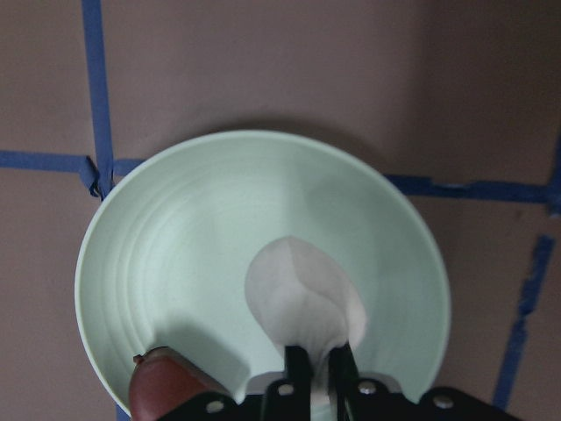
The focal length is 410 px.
dist point (259,242) to point (458,215), in mm? -> about 106mm
dist point (63,96) to point (537,378), in mm? -> about 309mm
dist point (95,135) to point (168,324), in mm? -> about 116mm
